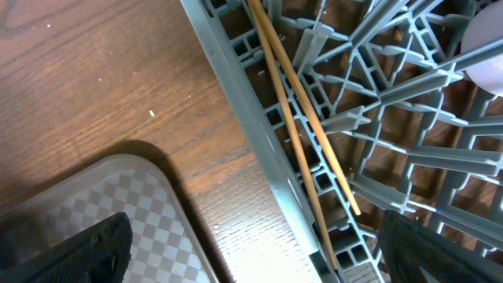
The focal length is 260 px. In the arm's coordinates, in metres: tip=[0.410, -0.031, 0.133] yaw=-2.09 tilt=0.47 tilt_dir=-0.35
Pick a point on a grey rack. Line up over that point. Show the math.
Grey rack: pixel (467, 167)
Going straight down, the gripper lands at: (263, 183)
Error right in the picture ≈ 0.121 m
Error up in the picture ≈ 0.022 m
Picture right, in the arm's axes = (cos(yaw), sin(yaw)) = (cos(-2.09), sin(-2.09)) = (-0.496, -0.868)
Picture up, in the arm's axes = (-sin(yaw), cos(yaw)) = (0.868, -0.496)
Move = error right * picture right + error up * picture up = 0.121 * (-0.496, -0.868) + 0.022 * (0.868, -0.496) = (-0.041, -0.116) m
Goal = tip + move = (0.410, -0.031) + (-0.041, -0.116) = (0.369, -0.147) m
Length of the move = sqrt((-0.041)^2 + (-0.116)^2) = 0.123 m
Lined up to begin with (within 0.02 m)? 0.123 >= 0.02, so no
